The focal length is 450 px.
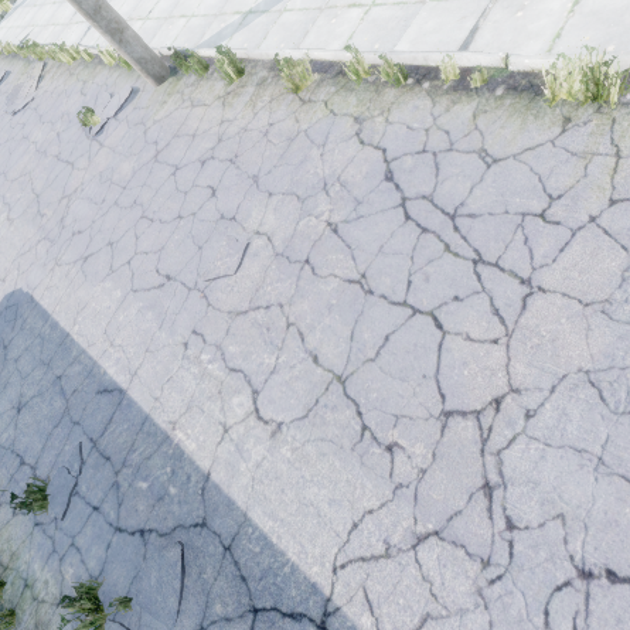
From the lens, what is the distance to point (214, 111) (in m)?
7.77

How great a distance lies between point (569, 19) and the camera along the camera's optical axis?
188 inches

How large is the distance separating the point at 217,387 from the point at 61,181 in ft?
23.4

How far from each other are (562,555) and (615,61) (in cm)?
436

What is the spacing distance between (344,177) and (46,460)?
5.53 m

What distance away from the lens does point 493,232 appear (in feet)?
14.0

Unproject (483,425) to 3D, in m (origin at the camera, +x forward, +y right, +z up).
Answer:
(3.65, 1.39, -0.90)

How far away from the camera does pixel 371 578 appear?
3.65 m

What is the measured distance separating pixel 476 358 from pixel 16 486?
6.43 m

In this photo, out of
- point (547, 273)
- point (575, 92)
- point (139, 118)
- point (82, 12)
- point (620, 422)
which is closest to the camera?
point (620, 422)

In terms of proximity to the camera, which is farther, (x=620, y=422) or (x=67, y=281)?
(x=67, y=281)

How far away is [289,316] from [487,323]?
2180 millimetres

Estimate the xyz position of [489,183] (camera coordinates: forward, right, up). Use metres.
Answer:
(4.49, 1.77, 1.33)

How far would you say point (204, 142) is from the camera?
24.7 feet

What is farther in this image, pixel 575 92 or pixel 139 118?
pixel 139 118

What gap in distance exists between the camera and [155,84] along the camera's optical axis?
9.21m

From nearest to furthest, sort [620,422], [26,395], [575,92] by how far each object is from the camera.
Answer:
[620,422]
[575,92]
[26,395]

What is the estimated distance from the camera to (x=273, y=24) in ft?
25.9

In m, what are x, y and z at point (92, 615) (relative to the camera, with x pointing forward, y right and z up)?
(4.76, -2.26, -3.07)

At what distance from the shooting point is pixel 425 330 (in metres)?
4.24

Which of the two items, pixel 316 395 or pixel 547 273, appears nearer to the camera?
pixel 547 273

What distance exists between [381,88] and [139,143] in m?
5.04

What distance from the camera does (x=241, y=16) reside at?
28.3 feet
